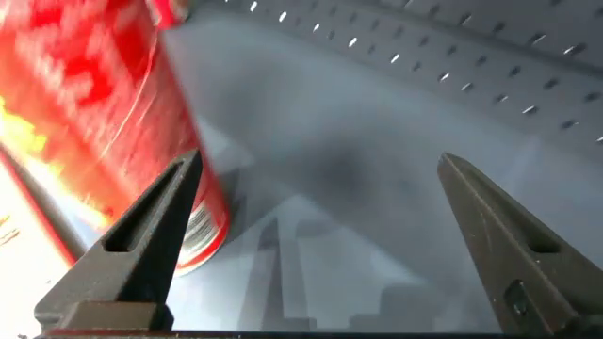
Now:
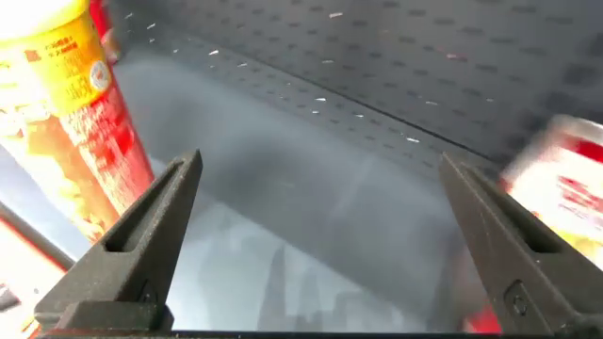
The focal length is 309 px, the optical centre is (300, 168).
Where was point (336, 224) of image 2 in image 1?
hidden
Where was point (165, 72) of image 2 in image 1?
[239, 31]
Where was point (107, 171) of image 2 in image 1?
[98, 110]
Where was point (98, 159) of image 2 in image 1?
[73, 79]
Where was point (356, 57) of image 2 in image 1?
out of view
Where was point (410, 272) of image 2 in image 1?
out of view
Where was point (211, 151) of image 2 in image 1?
[289, 122]
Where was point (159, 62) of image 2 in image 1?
[234, 20]
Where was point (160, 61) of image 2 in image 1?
[235, 19]
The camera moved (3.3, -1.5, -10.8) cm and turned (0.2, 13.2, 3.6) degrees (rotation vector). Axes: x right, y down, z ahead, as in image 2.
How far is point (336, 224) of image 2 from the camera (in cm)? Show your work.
Match in image 1: hidden, so can't triangulate
Depth: about 32.0 cm
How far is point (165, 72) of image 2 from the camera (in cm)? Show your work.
Match in image 1: (239, 31)
Lens distortion: small
With the camera's turn undone = (239, 31) rotated by (-0.2, -13.2, -3.6) degrees = (151, 28)
Shift in y = 28 - 72 = -44 px
Pixels from centre = 28 - 168 = -140 px
Depth = (focal length * move down - pixels from centre * move ahead) / shift = (309 * (-1.5) - (-140) * (-10.8)) / (-44) = (-463.5 - 1512) / (-44) = -1975.5 / (-44) = 44.9 cm
